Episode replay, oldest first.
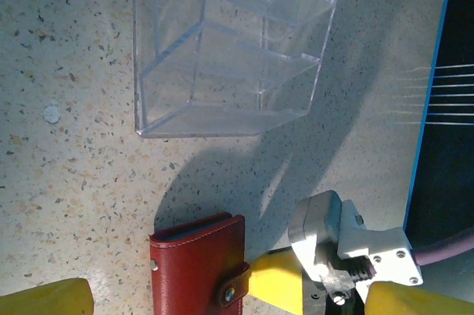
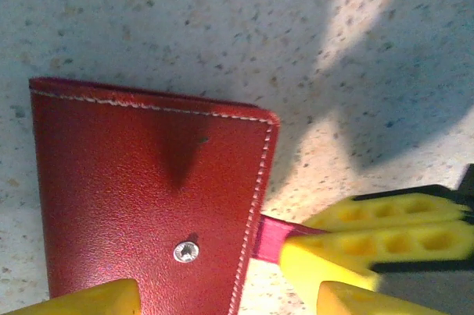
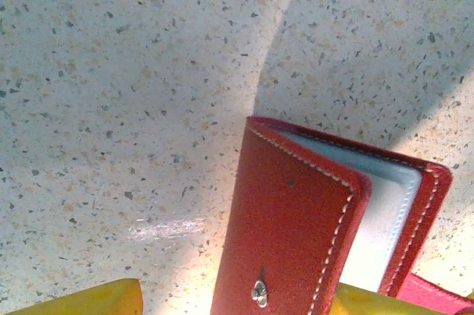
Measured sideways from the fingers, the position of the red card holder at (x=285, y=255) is 0.7 in right.
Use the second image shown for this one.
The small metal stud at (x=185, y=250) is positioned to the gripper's left.
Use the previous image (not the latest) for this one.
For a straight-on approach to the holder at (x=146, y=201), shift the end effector 1.0 in left and 0.9 in up.
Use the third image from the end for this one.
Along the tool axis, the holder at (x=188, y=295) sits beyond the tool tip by 2.8 in.
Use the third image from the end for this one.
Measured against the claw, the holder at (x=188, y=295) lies left.
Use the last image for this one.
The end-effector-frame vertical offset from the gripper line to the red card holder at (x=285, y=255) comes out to 0.3 in up.
